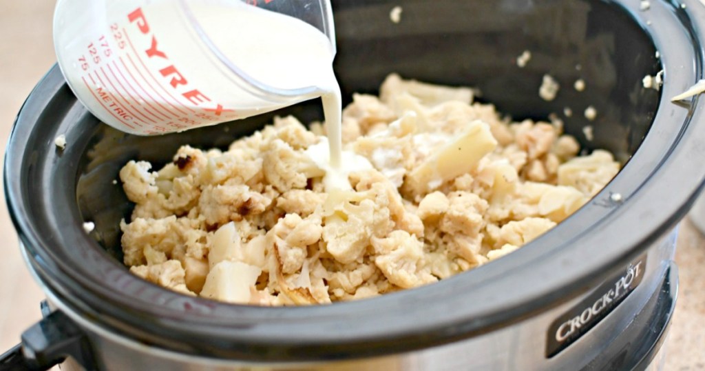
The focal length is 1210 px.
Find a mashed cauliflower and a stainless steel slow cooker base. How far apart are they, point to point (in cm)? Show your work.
Mashed cauliflower: pixel (366, 227), depth ~ 54.0 cm
Stainless steel slow cooker base: pixel (489, 349), depth ~ 45.6 cm
Difference across the image ~ 6.3 cm
Depth difference = 54.0 - 45.6 = 8.4 cm
Straight-line distance = sqrt(difference across the image**2 + depth difference**2) = sqrt(6.3**2 + 8.4**2) = 10.5 cm
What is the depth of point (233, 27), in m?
0.53
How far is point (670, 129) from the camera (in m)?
0.51
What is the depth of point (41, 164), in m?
0.53
